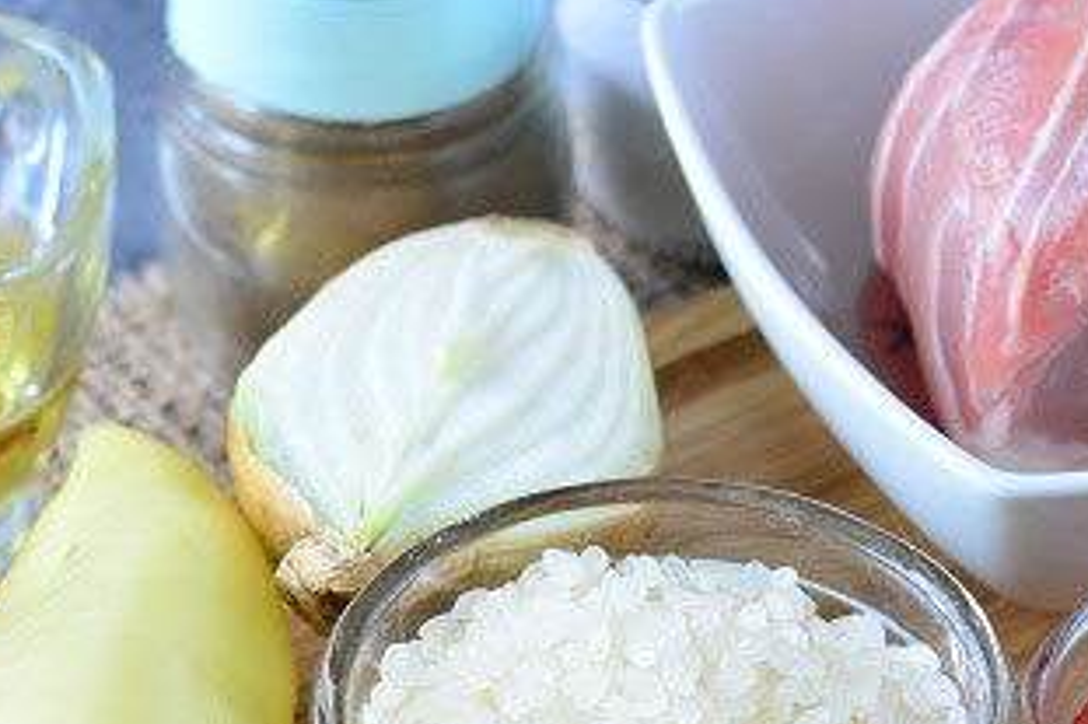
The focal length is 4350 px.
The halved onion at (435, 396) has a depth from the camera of 619 millimeters.
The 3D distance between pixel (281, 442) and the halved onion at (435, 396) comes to 23 millimeters.
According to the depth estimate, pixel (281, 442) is 620 millimeters from the camera.
